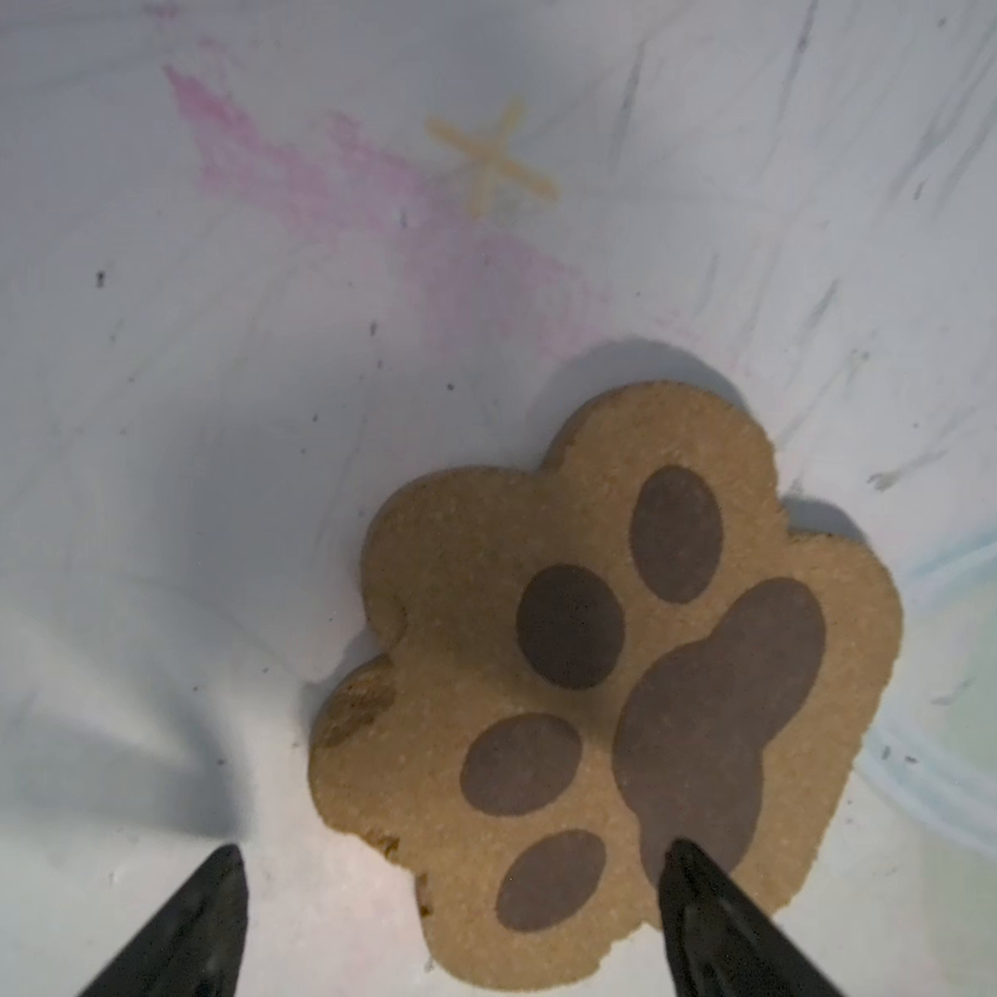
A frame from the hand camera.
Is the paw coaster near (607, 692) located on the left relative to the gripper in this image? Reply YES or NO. NO.
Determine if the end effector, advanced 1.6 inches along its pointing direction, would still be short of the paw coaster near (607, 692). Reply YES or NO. NO.
